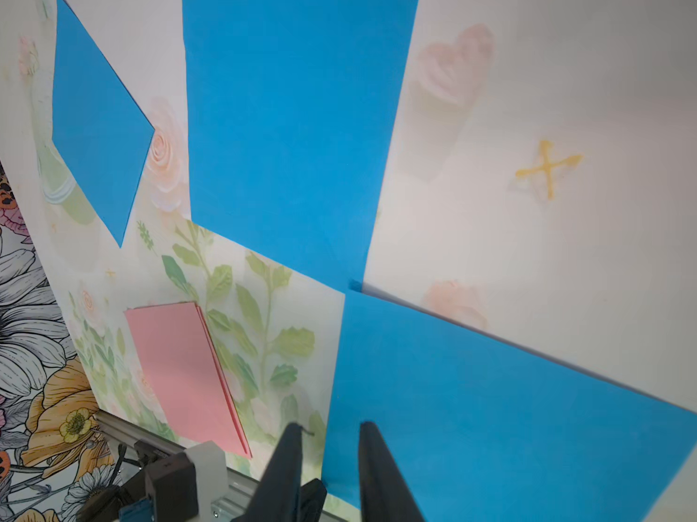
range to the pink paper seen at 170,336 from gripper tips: 38 cm
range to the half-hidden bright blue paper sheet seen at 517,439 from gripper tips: 17 cm
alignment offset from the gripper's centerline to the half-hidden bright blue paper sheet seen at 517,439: right by 12 cm, down by 10 cm
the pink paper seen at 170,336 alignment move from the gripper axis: left by 21 cm, down by 19 cm
